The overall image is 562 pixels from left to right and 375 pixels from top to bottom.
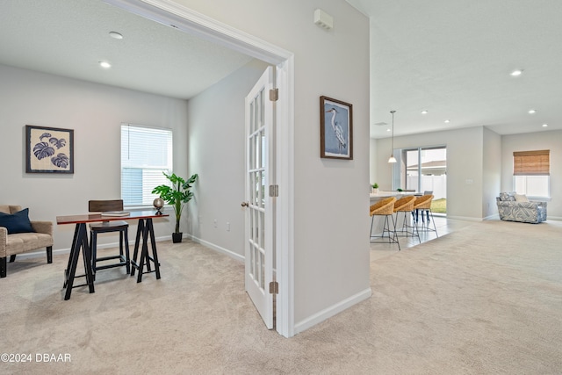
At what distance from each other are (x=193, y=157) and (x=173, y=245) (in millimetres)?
1653

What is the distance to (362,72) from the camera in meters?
2.55

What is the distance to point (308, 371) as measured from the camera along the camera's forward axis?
1.62 metres

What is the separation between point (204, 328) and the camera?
209 cm

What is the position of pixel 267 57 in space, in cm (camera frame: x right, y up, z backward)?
(-9, 90, -190)

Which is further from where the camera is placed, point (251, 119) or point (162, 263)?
point (162, 263)

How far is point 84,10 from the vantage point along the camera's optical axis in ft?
8.66

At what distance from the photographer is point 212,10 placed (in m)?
1.59

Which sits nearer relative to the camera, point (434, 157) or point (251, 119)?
point (251, 119)

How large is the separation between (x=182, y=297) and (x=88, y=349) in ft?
2.88

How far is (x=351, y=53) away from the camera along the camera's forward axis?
8.00 feet

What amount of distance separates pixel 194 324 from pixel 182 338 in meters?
0.19

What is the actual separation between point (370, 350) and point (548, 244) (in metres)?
5.15

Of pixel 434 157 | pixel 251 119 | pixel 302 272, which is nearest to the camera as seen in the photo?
pixel 302 272

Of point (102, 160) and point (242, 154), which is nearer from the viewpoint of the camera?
point (242, 154)

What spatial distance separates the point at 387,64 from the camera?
12.5 feet

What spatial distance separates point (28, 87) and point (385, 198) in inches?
245

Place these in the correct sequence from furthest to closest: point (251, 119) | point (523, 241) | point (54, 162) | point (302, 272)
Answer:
point (523, 241) → point (54, 162) → point (251, 119) → point (302, 272)

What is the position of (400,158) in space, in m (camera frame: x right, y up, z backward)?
(4.28, 1.03, -9.84)

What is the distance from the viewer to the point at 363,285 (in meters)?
2.60

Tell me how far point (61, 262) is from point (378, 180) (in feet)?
31.2

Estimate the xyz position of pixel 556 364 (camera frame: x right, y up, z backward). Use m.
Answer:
(1.68, -1.08, -1.68)

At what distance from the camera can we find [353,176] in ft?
8.12
